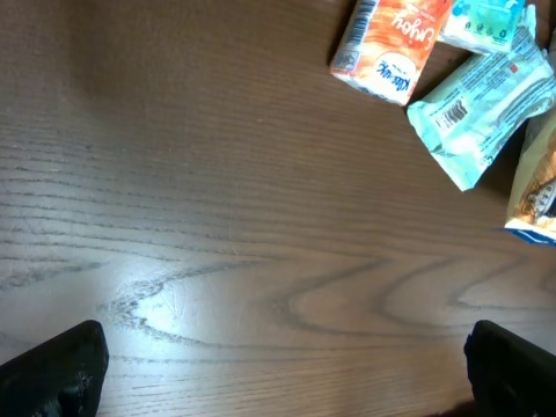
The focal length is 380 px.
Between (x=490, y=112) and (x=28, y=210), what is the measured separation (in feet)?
0.990

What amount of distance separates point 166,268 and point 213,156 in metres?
0.079

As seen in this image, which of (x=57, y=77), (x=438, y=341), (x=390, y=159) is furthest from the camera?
(x=438, y=341)

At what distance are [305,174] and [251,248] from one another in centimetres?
6.4

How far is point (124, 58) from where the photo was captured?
200 millimetres

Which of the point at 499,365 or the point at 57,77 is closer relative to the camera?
the point at 499,365

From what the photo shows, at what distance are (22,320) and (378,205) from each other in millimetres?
252

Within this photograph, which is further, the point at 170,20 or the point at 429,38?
the point at 429,38

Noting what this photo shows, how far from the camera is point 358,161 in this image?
0.907 ft

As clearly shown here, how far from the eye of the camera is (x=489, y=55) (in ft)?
0.867

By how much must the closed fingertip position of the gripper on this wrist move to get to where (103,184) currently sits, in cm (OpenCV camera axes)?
(-10.0, -4.8, 12.1)

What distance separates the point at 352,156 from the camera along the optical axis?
0.273 meters

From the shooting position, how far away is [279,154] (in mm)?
251

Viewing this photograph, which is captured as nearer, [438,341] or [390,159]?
[390,159]

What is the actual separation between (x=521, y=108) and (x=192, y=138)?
0.764 ft

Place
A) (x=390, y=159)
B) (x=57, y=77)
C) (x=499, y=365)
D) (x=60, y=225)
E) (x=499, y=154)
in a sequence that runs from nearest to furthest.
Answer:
1. (x=499, y=365)
2. (x=57, y=77)
3. (x=60, y=225)
4. (x=390, y=159)
5. (x=499, y=154)

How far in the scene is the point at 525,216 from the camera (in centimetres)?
27.4

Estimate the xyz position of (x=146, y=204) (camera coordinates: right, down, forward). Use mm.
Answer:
(-80, -2, 229)

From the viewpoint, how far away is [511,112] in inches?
10.49

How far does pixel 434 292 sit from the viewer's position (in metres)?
0.358

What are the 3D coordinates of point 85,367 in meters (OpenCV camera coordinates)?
(-0.044, 0.037, 0.087)

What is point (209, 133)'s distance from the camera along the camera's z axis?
0.229 metres

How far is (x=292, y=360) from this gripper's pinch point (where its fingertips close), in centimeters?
24.1

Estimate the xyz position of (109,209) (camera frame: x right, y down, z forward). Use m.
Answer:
(-0.099, 0.000, 0.222)

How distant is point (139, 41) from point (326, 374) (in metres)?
0.300

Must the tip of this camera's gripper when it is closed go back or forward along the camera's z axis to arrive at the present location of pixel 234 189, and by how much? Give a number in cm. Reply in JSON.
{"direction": "forward", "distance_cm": 15.2}

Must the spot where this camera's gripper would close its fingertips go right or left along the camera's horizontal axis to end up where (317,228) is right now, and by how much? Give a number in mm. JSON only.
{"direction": "right", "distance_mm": 30}
